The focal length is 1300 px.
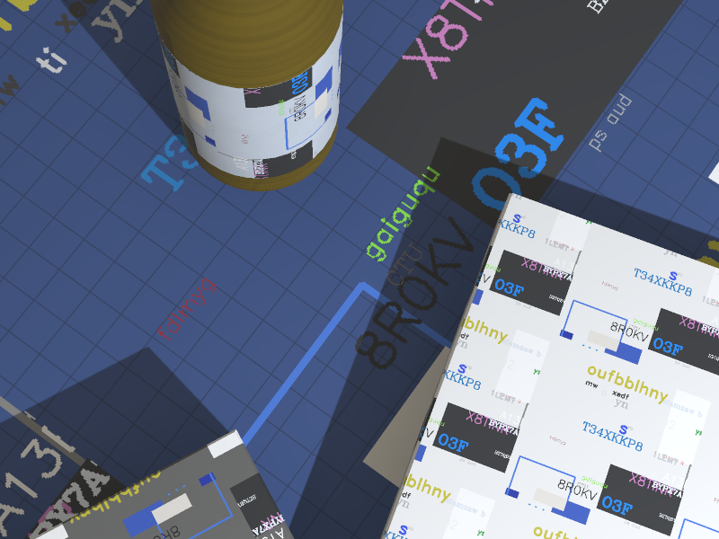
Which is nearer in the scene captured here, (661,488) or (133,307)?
(661,488)

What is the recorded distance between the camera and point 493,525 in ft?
1.448

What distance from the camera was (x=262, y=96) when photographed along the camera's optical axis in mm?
418

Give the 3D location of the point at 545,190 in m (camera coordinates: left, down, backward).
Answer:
(-0.073, -0.031, -0.508)

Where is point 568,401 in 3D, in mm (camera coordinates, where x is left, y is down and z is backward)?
(-73, 46, -454)

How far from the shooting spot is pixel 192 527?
0.429 metres

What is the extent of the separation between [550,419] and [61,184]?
0.679 ft

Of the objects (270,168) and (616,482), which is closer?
(616,482)

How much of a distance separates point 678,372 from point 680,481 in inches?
1.52

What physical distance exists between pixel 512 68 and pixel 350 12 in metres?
0.069

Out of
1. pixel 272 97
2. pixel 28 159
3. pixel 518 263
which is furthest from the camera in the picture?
pixel 28 159

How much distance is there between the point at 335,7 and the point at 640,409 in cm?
17.5

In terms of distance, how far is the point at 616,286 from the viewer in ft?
1.530

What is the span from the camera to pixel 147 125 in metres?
0.510

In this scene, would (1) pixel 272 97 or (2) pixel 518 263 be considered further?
(2) pixel 518 263

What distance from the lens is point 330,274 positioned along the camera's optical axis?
1.627 feet

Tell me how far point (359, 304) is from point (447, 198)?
5.5cm

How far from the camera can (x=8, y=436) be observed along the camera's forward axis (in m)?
0.475

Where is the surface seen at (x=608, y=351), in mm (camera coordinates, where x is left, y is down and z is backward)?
(-88, 29, -460)

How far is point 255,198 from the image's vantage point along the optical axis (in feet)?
1.652

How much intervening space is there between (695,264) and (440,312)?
0.312 ft

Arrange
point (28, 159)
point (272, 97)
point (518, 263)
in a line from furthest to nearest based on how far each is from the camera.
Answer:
point (28, 159) > point (518, 263) > point (272, 97)

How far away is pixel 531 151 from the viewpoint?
20.18 inches
